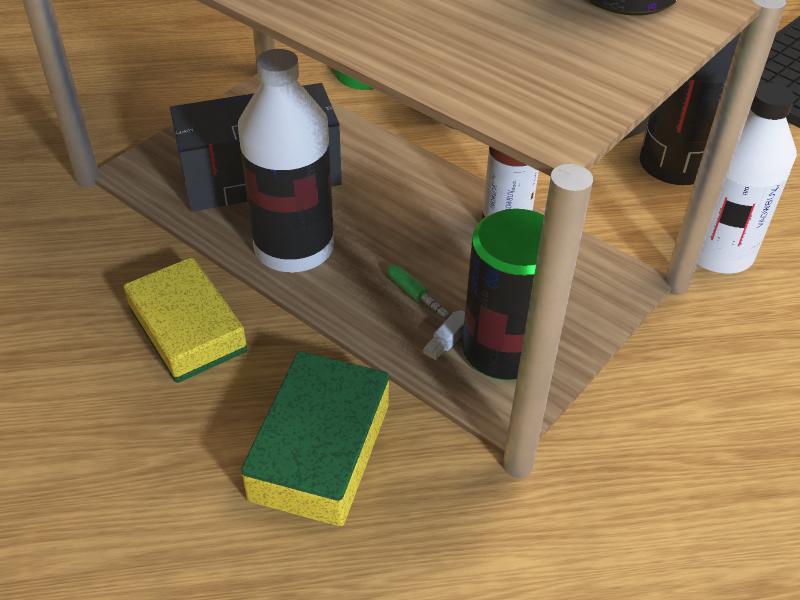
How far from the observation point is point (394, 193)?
87.7 cm

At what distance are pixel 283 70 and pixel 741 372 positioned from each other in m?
0.42

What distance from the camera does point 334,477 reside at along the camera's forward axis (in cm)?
62.9

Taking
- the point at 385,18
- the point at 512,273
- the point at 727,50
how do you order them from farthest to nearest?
the point at 727,50, the point at 512,273, the point at 385,18

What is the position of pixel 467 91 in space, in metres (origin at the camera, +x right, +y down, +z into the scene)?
(0.038, -0.118, 0.542)

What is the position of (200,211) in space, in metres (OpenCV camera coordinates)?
(-0.179, -0.079, 0.856)

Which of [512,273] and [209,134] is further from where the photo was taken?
[209,134]

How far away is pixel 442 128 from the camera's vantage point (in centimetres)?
95.6

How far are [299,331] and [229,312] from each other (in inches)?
2.36

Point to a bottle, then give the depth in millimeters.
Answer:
[752,183], 749 millimeters

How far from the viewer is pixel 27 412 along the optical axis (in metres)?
0.71

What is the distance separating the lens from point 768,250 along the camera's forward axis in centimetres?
84.2

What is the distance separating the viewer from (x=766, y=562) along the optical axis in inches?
25.01

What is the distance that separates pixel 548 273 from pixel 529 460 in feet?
0.60

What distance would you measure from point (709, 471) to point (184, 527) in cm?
37.0

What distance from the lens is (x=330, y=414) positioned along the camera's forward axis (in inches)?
26.15

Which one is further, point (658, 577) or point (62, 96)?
point (62, 96)

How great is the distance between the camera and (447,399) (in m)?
0.72
